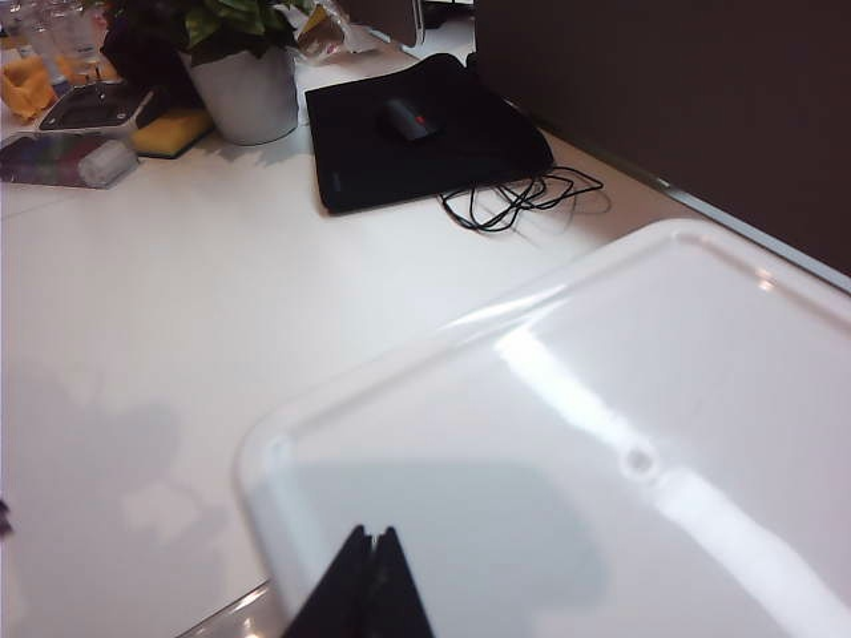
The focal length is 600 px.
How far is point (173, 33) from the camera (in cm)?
74.0
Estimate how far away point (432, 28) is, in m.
1.159
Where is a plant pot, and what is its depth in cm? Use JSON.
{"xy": [246, 92], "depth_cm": 81.0}
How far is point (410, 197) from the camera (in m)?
0.708
